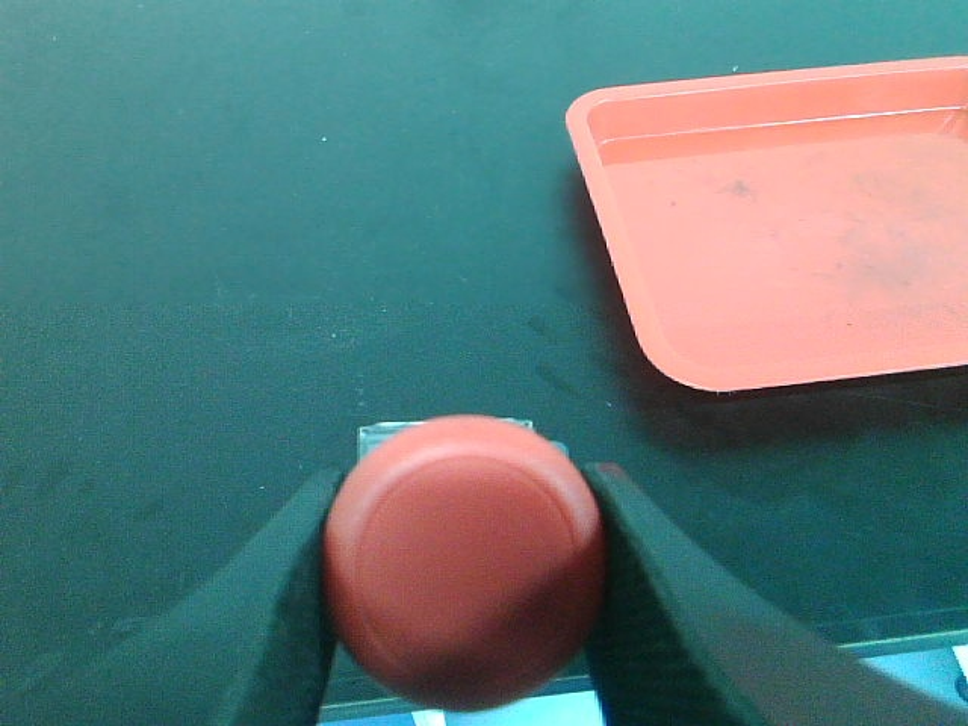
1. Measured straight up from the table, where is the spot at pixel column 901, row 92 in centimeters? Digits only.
1.8
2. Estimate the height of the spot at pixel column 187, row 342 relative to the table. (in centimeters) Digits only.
0.0
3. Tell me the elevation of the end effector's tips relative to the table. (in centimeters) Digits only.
22.6
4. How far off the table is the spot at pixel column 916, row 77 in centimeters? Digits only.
2.7
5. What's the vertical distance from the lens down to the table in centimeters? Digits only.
33.8
